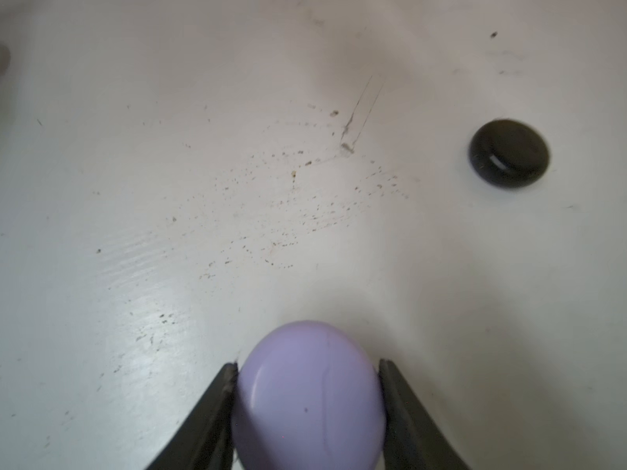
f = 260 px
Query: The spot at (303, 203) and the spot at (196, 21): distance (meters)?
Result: around 0.204 m
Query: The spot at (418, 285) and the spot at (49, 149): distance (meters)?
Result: around 0.257 m
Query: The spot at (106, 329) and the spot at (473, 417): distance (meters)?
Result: around 0.191 m
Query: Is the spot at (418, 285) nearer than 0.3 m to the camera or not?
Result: yes
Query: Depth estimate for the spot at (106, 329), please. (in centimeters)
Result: around 13.6 cm
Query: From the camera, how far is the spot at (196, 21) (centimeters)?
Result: around 23.6 cm
